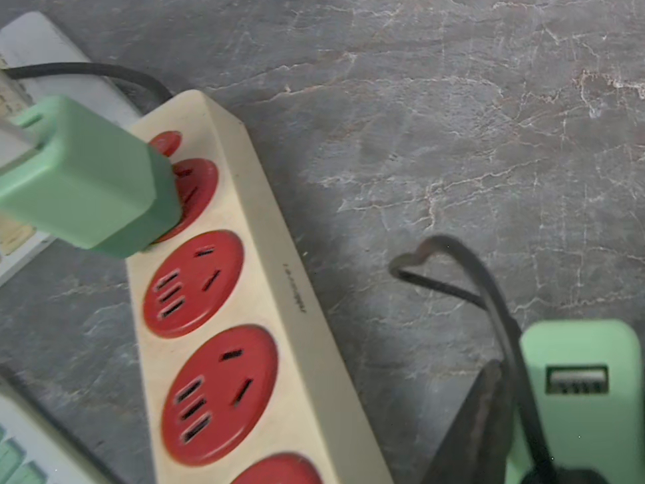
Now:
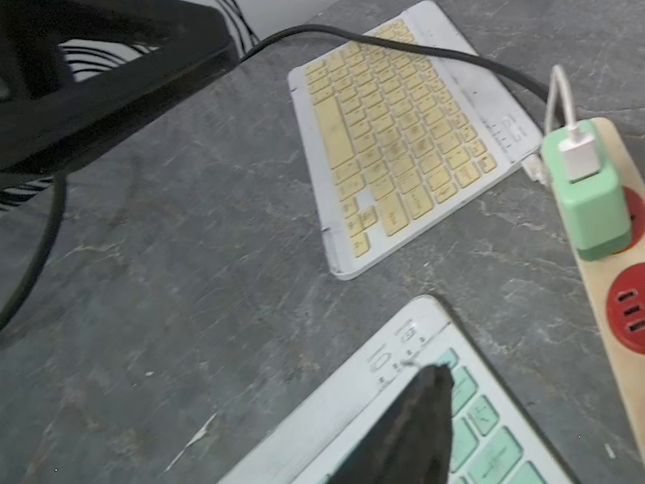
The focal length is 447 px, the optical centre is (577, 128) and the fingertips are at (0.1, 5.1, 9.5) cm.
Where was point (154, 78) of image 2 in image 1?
out of view
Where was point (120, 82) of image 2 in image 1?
out of view
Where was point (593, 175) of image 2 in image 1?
[27, 159]
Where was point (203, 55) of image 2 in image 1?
out of view
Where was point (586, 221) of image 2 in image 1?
[44, 214]
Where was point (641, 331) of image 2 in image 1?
[175, 313]
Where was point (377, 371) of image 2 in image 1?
out of view
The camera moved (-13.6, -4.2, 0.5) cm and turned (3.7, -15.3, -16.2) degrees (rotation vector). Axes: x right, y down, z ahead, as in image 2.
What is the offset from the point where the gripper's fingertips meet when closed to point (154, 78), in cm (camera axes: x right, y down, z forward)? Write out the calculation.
Match in image 1: out of view, so can't triangulate
Depth by eye ≈ 16.7 cm
Right of the camera ≈ -15.9 cm
Down from the camera ≈ -1.7 cm
Offset = (right, down, depth) - fingertips = (-15.9, -1.7, 16.7) - (0.1, 5.1, 9.5) = (-16.0, -6.8, 7.2) cm
Would closing now pinch that exact spot? no
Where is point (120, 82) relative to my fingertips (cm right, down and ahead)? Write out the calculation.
Match in image 1: out of view, so can't triangulate
Depth by eye ≈ 16.1 cm
Right of the camera ≈ -16.5 cm
Down from the camera ≈ -1.5 cm
Offset = (right, down, depth) - fingertips = (-16.5, -1.5, 16.1) - (0.1, 5.1, 9.5) = (-16.6, -6.6, 6.6) cm
Would closing now pinch that exact spot? no
